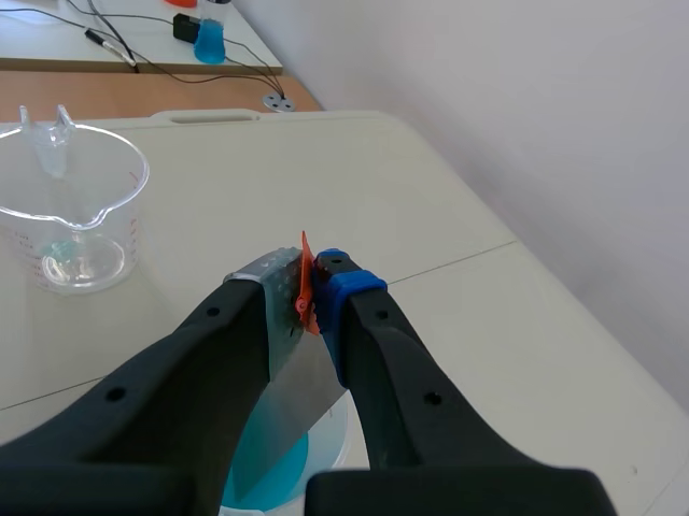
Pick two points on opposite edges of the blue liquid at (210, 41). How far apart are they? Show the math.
True size ≈ 5.8 cm
Endpoints: (196, 41), (223, 41)
Size in the image = 223 - 196 = 27 px
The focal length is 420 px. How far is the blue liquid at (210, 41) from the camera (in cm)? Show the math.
Distance = focal length × true size / size in the image = 420 × 5.8 / 27 = 90.2 cm
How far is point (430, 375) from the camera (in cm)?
7.0
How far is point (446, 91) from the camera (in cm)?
70.2
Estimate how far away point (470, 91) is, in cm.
66.4
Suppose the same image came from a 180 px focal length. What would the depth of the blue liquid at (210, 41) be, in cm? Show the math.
Distance = focal length × true size / size in the image = 180 × 5.8 / 27 = 38.7 cm
